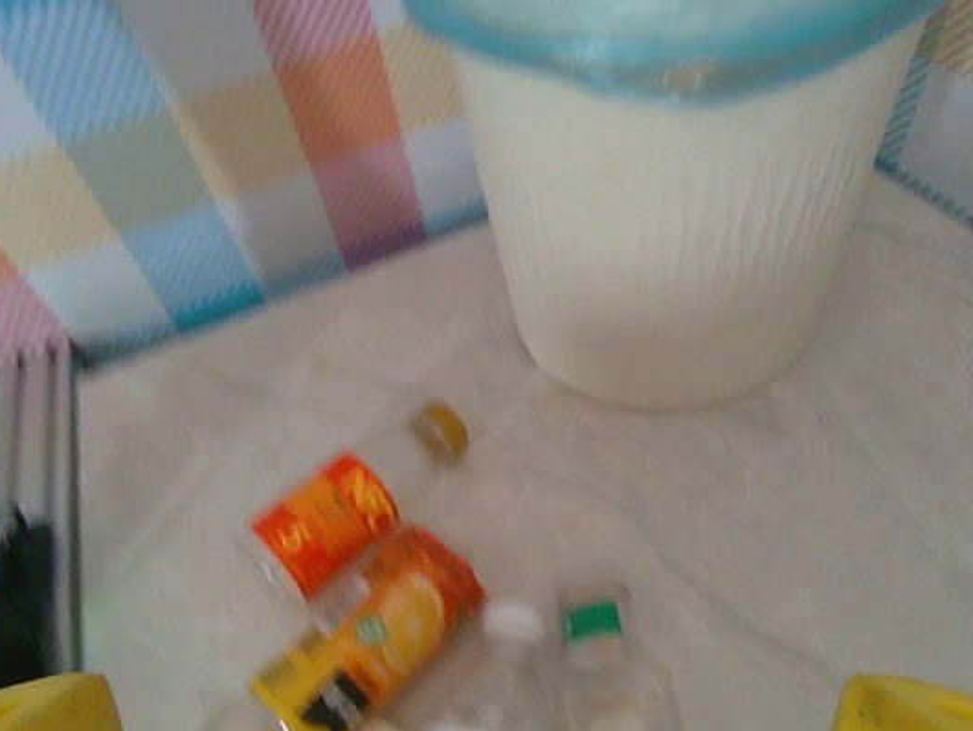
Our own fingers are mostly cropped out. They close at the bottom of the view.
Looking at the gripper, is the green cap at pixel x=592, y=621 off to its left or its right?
right
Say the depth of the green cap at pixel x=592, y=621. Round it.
36 centimetres
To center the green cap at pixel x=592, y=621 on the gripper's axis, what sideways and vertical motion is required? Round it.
right: 6 centimetres, then down: 16 centimetres
